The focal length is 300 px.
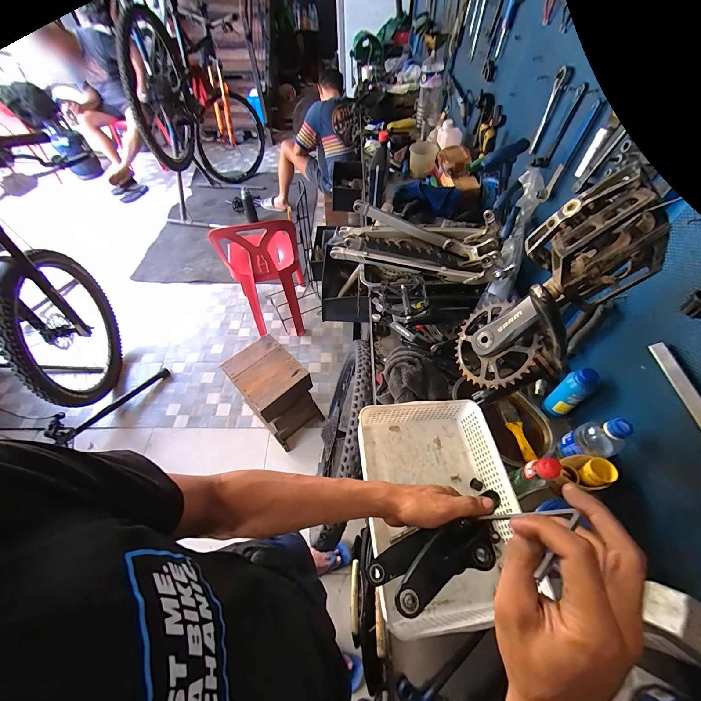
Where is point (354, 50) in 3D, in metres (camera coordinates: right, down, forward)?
(0.029, -2.093, 2.092)

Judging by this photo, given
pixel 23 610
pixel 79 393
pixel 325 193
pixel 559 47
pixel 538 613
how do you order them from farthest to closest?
pixel 325 193, pixel 79 393, pixel 559 47, pixel 538 613, pixel 23 610

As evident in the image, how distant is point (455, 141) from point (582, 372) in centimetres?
100.8

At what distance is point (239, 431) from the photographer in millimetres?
1538

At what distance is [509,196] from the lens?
74.6 cm

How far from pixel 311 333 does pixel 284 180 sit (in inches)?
55.87

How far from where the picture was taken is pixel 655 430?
47.7 cm

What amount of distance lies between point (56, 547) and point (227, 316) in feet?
6.232

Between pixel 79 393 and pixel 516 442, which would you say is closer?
pixel 516 442

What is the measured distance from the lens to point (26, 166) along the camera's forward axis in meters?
1.628

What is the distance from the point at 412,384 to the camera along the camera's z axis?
2.057 ft

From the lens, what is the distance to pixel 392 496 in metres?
0.384

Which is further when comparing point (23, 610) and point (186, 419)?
point (186, 419)

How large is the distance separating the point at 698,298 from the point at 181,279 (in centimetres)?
243.4

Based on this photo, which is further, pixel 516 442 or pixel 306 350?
pixel 306 350

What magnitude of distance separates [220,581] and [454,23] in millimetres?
1912

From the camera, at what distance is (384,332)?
792mm

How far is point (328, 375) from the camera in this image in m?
1.736

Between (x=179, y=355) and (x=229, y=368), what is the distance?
69.7cm

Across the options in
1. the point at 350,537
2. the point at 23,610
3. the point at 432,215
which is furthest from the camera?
the point at 350,537

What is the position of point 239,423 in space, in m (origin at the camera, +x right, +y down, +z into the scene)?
(-0.579, 0.380, 1.560)

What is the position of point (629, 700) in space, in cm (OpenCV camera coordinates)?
(39.0, 48.9, 41.9)

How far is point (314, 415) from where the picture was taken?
152.9cm
